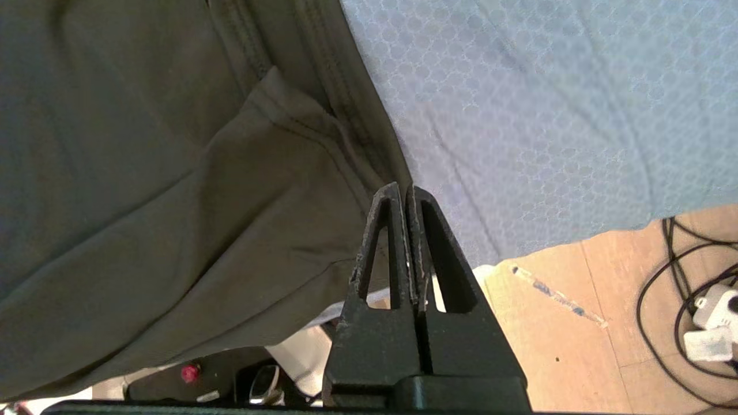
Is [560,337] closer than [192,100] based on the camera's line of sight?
No

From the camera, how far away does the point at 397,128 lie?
0.189m

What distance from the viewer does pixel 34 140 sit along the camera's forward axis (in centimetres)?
20.0

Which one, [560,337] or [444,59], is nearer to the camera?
[444,59]

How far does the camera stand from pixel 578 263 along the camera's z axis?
0.725m

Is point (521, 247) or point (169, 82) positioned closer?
point (169, 82)

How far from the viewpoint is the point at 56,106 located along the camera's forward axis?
0.192 m

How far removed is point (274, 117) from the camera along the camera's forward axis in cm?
16.0

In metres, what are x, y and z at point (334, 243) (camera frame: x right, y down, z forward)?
(-0.018, 0.018, 0.202)

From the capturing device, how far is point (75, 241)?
211 millimetres

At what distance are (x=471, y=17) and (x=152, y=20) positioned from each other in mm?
155

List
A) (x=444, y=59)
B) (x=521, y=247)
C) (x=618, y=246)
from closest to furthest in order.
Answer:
(x=444, y=59), (x=521, y=247), (x=618, y=246)

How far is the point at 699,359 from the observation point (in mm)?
704

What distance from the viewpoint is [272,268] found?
204 millimetres

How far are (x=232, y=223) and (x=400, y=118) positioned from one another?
10.2 centimetres

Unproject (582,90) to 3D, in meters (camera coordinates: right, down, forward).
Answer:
(0.102, -0.057, 0.176)

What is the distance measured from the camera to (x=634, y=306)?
72.7 centimetres

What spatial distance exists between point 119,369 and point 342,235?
18.9cm

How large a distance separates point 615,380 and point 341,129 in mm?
879

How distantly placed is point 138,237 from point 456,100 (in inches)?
7.22

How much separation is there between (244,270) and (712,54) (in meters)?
0.249

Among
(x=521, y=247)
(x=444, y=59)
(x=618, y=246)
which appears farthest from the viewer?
(x=618, y=246)

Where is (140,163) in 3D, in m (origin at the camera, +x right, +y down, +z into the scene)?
(-0.119, -0.024, 0.193)
